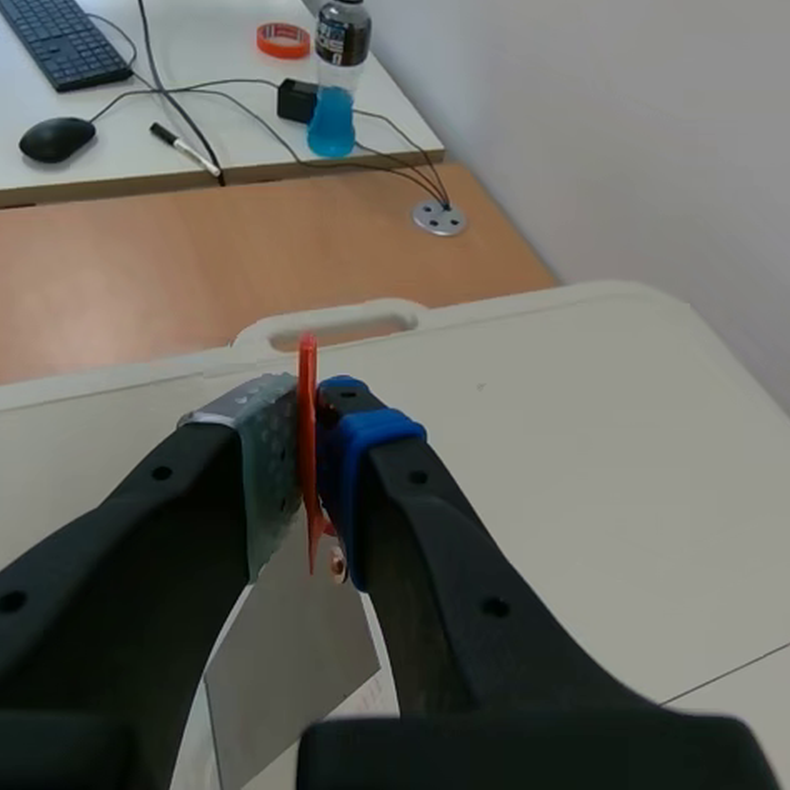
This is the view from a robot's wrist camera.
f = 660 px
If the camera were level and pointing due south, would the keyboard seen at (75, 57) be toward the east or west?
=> east
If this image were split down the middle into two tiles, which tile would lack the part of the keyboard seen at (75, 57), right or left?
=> right
